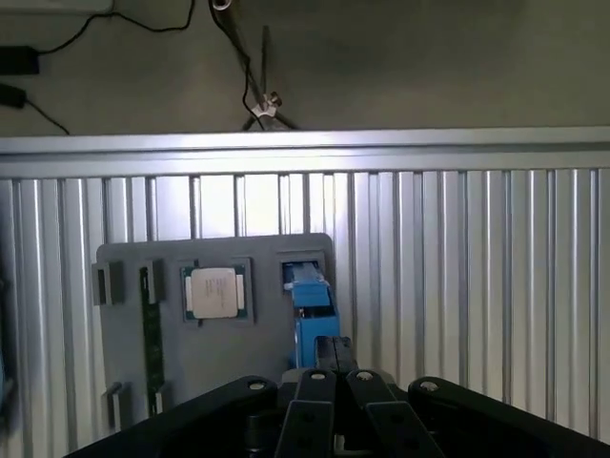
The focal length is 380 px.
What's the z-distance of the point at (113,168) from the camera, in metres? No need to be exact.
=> 0.33
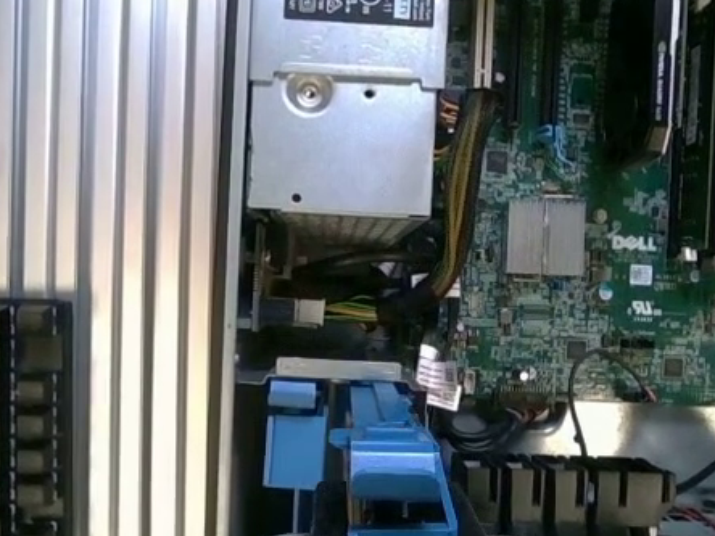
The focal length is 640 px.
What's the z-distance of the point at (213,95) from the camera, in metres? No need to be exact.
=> 0.39
